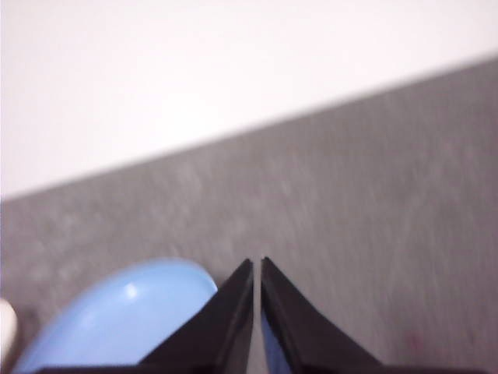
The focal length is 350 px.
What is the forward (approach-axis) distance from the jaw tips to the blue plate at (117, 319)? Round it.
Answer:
It's 19 centimetres.
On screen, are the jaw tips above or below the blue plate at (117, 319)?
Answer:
The jaw tips appear above the blue plate at (117, 319) in the picture.
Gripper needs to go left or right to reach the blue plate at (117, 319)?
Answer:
Left!
